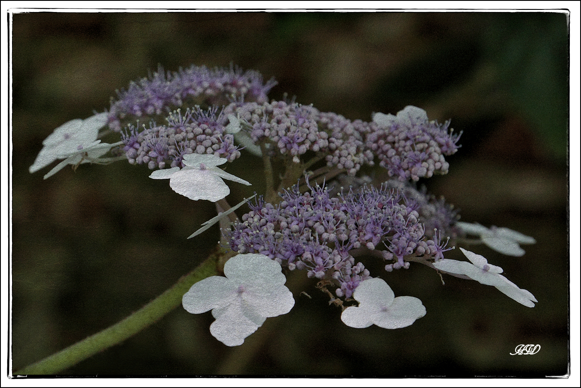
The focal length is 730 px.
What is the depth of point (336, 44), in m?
0.270
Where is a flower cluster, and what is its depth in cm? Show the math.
Position in the image: (298, 215)
Edges: (71, 121), (535, 299)
Apparent span = sqrt((535 - 71)**2 + (299 - 121)**2) = 497 px
Physical span ~ 14.0 cm
Depth = focal length * physical span / apparent span = 730 * 14.0 / 497 = 20.6 cm
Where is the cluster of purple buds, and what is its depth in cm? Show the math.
Position in the image: (352, 138)
Edges: (224, 110), (455, 151)
Apparent span = sqrt((455 - 224)**2 + (151 - 110)**2) = 235 px
Physical span ~ 7.0 cm
Depth = focal length * physical span / apparent span = 730 * 7.0 / 235 = 21.7 cm
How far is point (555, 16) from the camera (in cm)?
24.9
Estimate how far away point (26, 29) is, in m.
0.254
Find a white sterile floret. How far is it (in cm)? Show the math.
Position in the image: (241, 297)
Edges: (188, 311), (285, 277)
Apparent span = sqrt((285 - 188)**2 + (311 - 277)**2) = 103 px
Physical span ~ 2.7 cm
Depth = focal length * physical span / apparent span = 730 * 2.7 / 103 = 19.1 cm
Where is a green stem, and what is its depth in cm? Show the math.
Position in the image: (122, 325)
Edges: (14, 374), (218, 257)
Apparent span = sqrt((218 - 14)**2 + (374 - 257)**2) = 235 px
Physical span ~ 7.1 cm
Depth = focal length * physical span / apparent span = 730 * 7.1 / 235 = 22.1 cm
